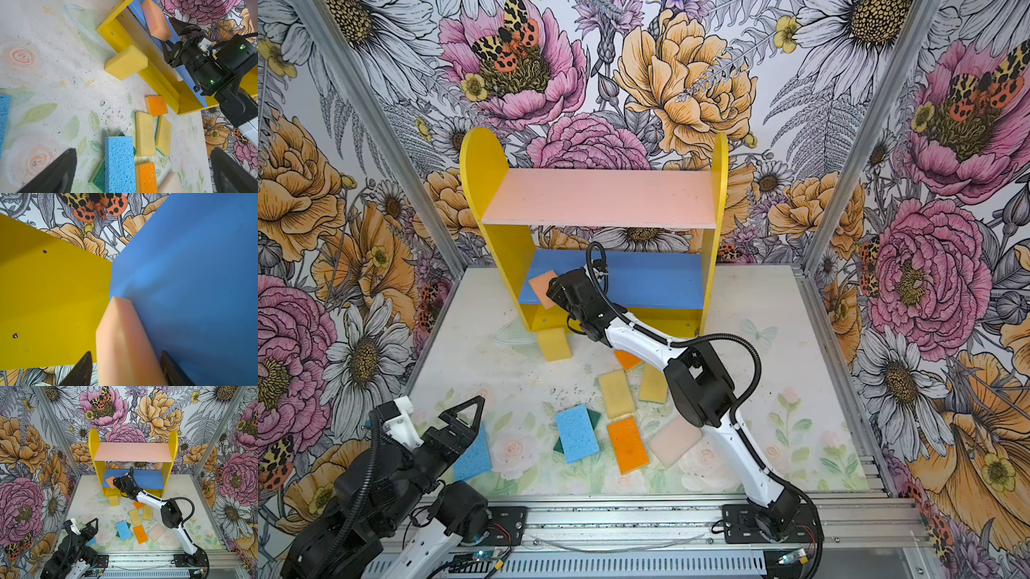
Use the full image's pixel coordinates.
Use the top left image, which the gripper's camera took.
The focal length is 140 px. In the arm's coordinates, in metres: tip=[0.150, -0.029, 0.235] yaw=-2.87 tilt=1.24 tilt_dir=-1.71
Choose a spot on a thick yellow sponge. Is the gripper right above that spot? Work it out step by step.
Thick yellow sponge: at (126, 61)
Spot straight below the gripper: (31, 169)
Error right in the image ≈ 0.108 m
Error up in the image ≈ 0.227 m
Image right, in the arm's axes = (cos(yaw), sin(yaw)) = (cos(-2.87), sin(-2.87)) = (-0.963, -0.268)
Image up, in the arm's axes = (-sin(yaw), cos(yaw)) = (0.268, -0.963)
Move = error right × image right + error up × image up = 0.108 × (-0.963, -0.268) + 0.227 × (0.268, -0.963) = (-0.043, -0.248) m
New position = tip + move = (0.150, -0.029) + (-0.043, -0.248) = (0.107, -0.277) m
Length of the move = √((-0.043)² + (-0.248)²) = 0.252 m
Lined up (within 0.02 m)? 0.252 ≥ 0.02, so no
